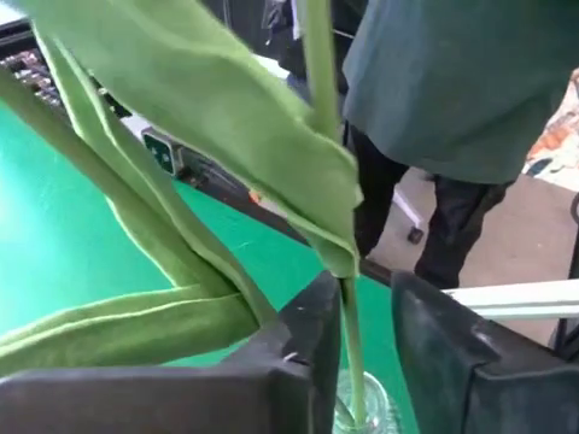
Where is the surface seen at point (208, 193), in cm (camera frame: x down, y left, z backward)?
(-2.6, 8.9, -44.7)

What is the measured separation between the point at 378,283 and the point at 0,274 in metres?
0.343

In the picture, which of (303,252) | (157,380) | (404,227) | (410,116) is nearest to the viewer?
(157,380)

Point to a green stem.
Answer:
(350, 320)

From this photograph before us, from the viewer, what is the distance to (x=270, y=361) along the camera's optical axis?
2.34 inches

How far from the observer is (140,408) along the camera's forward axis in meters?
0.037

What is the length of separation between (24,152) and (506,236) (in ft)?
5.263

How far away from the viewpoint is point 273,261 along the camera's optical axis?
0.385m

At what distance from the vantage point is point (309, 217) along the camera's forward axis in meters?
0.098

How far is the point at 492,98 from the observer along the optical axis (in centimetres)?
53.9

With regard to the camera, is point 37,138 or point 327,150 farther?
point 37,138

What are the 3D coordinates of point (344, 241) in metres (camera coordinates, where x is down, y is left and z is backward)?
(0.006, -0.014, -0.098)

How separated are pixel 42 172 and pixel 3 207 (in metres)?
0.059

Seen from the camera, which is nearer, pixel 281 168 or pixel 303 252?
pixel 281 168

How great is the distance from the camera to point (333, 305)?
0.080m

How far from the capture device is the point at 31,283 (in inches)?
14.49

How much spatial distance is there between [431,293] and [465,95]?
561mm

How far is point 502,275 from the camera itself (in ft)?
4.589
